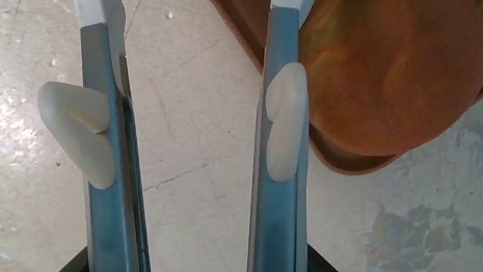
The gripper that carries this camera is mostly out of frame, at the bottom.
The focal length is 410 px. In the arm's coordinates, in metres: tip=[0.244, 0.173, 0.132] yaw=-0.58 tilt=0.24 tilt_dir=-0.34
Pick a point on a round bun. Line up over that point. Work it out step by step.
Round bun: at (398, 59)
Spot straight below the gripper: (196, 262)
Gap right in the picture ~ 0.106 m
Gap up in the picture ~ 0.021 m
Picture right, in the arm's axes = (cos(yaw), sin(yaw)) = (cos(-0.58), sin(-0.58)) = (0.836, -0.548)
Picture up, in the arm's axes = (-sin(yaw), cos(yaw)) = (0.548, 0.836)
Move = gap right * picture right + gap up * picture up = 0.106 * (0.836, -0.548) + 0.021 * (0.548, 0.836) = (0.100, -0.041) m
New position = tip + move = (0.244, 0.173) + (0.100, -0.041) = (0.344, 0.132) m
Length of the move = sqrt(0.100**2 + (-0.041)**2) = 0.108 m
Lined up already (within 0.02 m)? 0.108 >= 0.02, so no
